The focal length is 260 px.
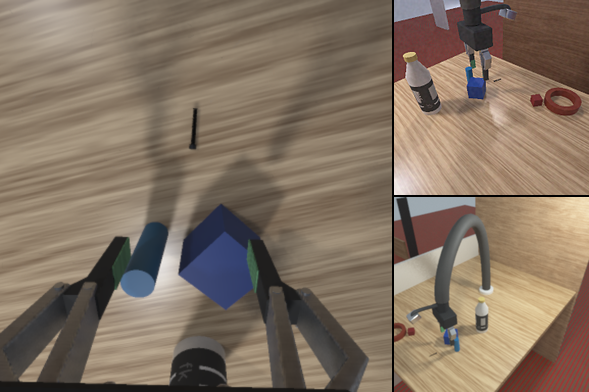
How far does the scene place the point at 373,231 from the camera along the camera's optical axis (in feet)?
0.806

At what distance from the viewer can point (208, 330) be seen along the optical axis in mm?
298

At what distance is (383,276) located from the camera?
264 millimetres

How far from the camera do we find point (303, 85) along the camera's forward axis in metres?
0.202

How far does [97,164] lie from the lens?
0.231 meters

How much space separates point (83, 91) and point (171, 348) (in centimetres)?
28.7

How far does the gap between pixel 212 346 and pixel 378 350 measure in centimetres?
19.5

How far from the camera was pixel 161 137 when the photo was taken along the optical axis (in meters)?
0.220

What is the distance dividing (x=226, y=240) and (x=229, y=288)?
44 mm

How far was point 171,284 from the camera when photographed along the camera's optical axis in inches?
10.86

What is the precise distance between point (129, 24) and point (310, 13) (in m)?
0.130

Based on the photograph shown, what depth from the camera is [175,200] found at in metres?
0.241

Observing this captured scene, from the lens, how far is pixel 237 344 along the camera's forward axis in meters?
0.305

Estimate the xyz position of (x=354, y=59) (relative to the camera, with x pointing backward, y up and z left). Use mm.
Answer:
(-194, 102, -119)

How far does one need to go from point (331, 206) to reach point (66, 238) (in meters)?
0.252

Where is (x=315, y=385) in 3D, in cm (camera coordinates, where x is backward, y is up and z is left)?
(-32.7, -23.8, -14.9)

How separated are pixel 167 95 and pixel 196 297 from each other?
20.3cm

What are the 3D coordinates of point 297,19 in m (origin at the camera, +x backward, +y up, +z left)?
(-0.187, 0.126, -0.073)
